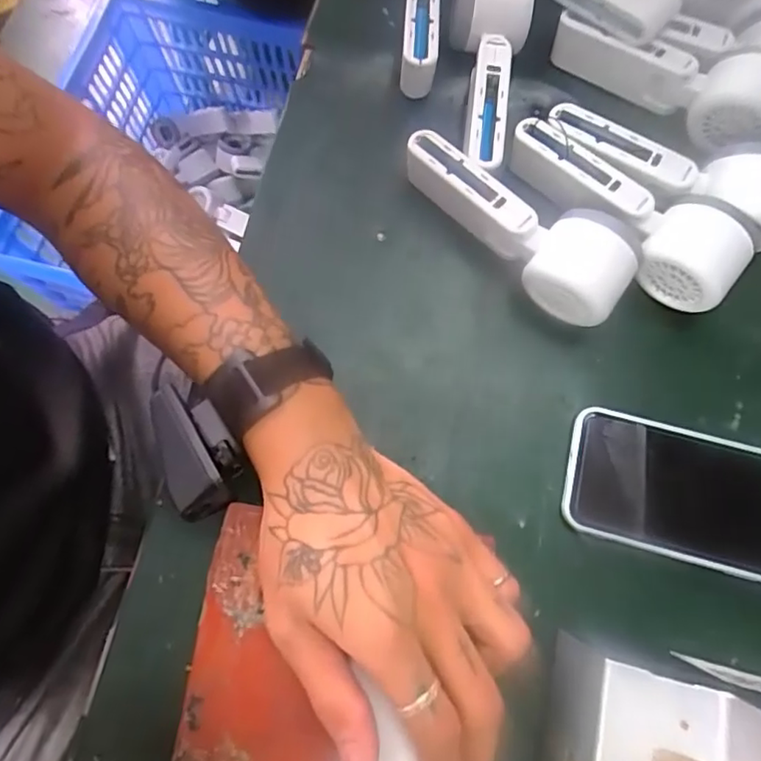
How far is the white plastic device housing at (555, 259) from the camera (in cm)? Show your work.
Edge pixels: (406, 164), (634, 278)
Physical span ≈ 16.5 cm
Apparent span = sqrt((634 - 406)^2 + (278 - 164)^2) = 255 px
Focal length ≈ 590 px
Distance = focal length * physical span / apparent span = 590 * 16.5 / 255 = 38.2 cm
